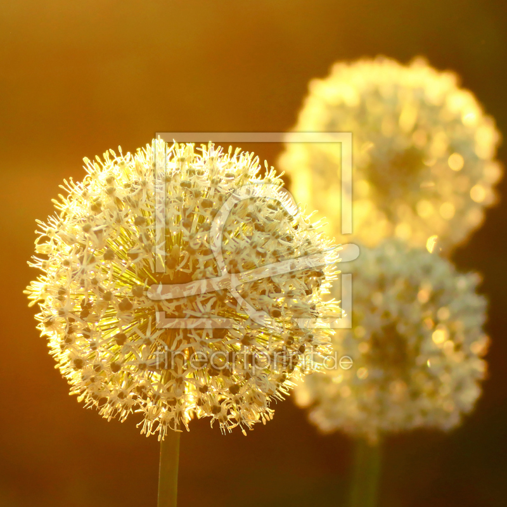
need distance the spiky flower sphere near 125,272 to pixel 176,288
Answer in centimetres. 2.2cm
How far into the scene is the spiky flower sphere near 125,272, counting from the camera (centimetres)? 20.7cm
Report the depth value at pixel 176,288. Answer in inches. 7.7in
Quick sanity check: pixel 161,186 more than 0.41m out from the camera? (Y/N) N
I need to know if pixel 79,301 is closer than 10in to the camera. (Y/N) Y
